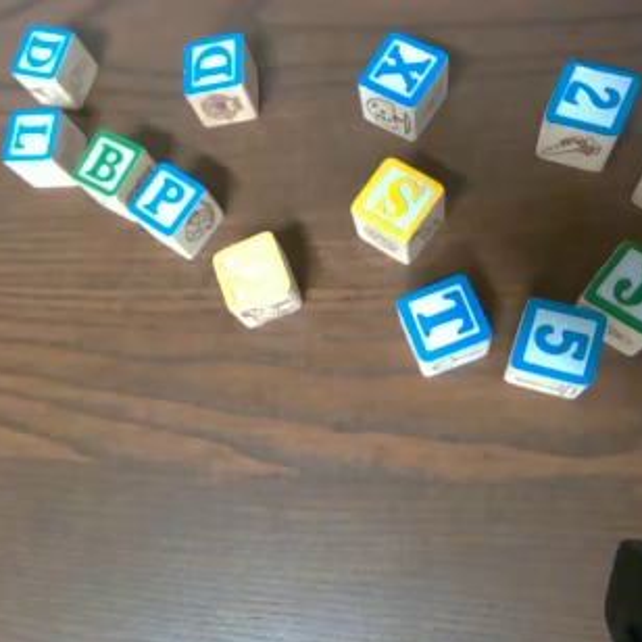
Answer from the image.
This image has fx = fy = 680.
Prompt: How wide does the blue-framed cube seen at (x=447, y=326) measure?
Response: about 0.030 metres

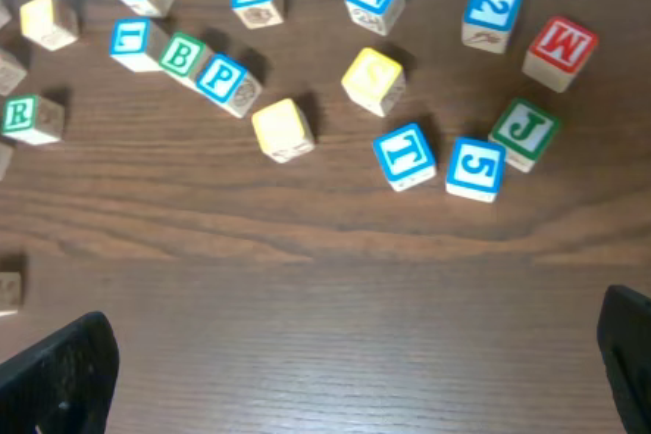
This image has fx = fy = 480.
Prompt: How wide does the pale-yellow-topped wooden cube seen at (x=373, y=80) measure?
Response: about 0.039 metres

